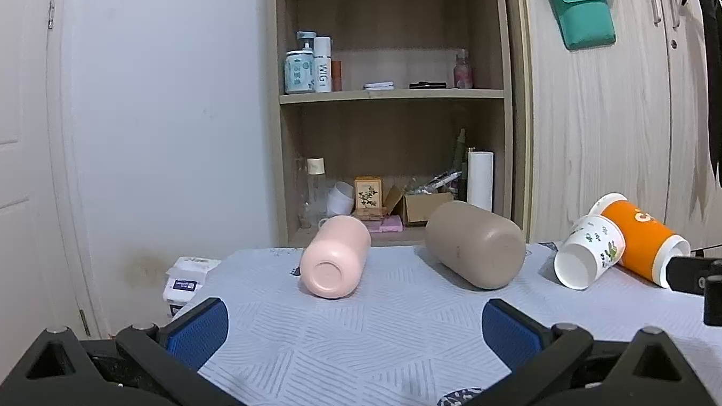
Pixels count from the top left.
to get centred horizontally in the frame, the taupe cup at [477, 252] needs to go left.
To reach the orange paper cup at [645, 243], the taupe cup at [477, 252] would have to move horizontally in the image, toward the right.
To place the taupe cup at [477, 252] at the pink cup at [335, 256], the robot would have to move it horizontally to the left in the image.
